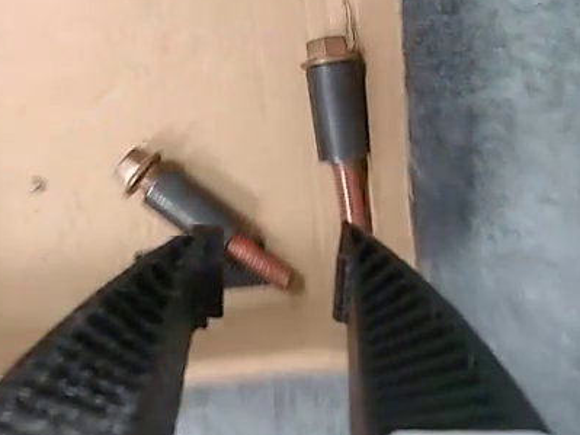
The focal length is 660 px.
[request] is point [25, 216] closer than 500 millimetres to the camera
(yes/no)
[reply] yes
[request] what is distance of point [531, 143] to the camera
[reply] 233 millimetres
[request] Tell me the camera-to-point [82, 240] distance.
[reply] 242 millimetres
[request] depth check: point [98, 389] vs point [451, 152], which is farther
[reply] point [451, 152]
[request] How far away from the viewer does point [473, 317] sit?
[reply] 241 millimetres
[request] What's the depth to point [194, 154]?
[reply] 235 millimetres
